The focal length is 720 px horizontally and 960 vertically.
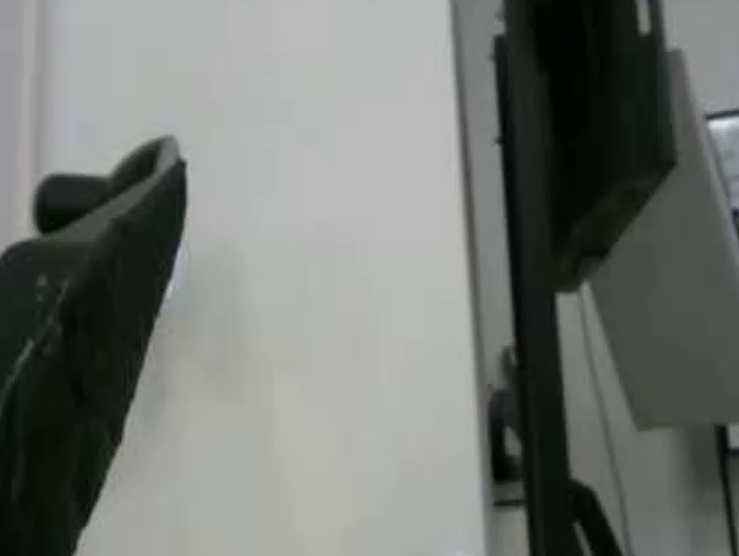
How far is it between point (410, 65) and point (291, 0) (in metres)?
0.16

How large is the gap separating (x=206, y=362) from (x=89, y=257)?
2.528 feet

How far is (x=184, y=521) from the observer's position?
839 millimetres

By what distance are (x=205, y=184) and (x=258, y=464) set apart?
25.5 centimetres

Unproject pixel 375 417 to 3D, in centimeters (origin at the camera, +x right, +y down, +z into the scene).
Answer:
(0.7, 11.5, 81.5)

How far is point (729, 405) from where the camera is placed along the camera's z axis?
68.39 inches

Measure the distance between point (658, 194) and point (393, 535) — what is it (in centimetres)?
115.4

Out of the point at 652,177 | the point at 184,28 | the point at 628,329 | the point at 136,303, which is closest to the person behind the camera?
the point at 136,303

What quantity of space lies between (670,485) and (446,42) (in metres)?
2.38

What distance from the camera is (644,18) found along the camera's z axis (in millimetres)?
759

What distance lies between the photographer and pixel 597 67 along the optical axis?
2.763 feet

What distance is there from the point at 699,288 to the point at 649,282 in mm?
132

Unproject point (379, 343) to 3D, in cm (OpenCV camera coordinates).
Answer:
(1.2, 5.4, 82.2)

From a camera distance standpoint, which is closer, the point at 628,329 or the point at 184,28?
the point at 184,28

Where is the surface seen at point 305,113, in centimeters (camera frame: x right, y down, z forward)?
(-7.6, -14.8, 86.0)

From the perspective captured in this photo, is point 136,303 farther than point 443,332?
No

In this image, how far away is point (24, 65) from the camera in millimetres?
896

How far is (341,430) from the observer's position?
820 mm

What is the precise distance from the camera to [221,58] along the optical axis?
2.899 feet

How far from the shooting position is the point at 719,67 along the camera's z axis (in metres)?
2.74

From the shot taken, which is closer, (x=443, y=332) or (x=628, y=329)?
(x=443, y=332)

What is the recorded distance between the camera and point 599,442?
2850 millimetres

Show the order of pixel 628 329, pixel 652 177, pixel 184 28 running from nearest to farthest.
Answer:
pixel 652 177 → pixel 184 28 → pixel 628 329
